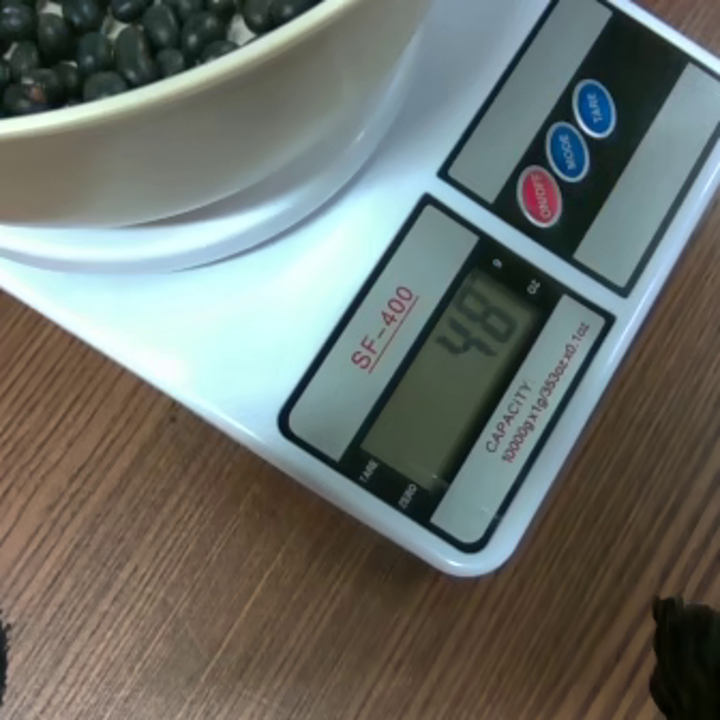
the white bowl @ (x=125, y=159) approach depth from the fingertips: 2.9 centimetres
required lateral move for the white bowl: left
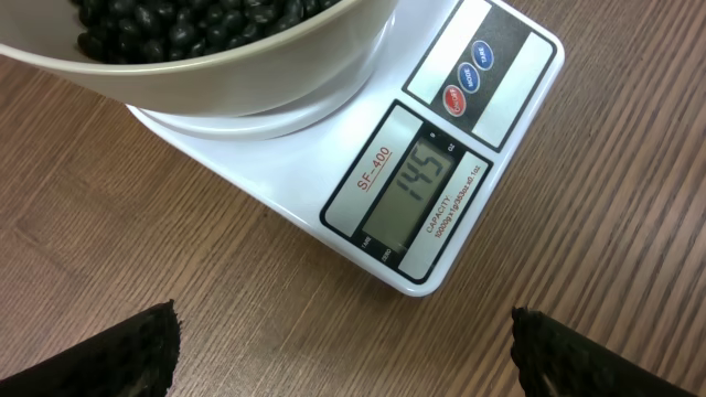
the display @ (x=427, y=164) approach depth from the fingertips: 8.5 centimetres
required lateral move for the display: right
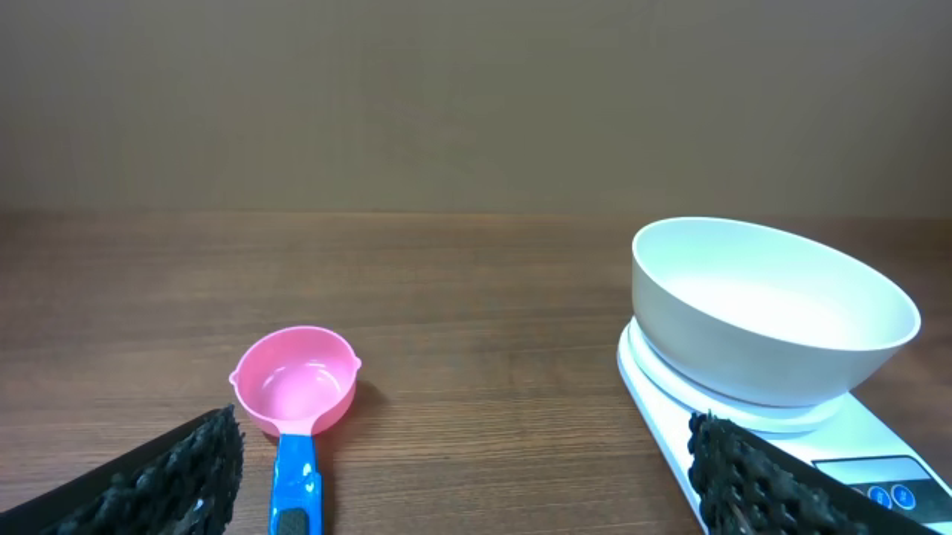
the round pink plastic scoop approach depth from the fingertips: 19.6 centimetres
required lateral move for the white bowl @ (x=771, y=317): right
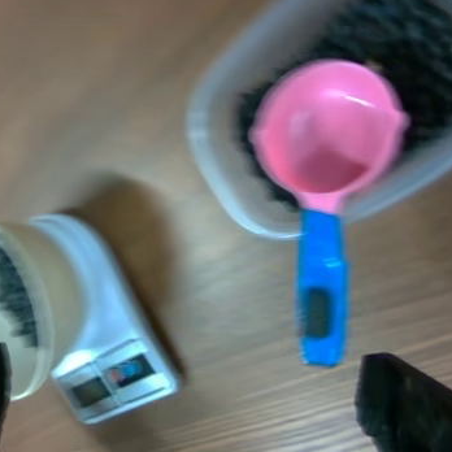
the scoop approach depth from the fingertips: 17.1 centimetres
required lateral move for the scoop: right
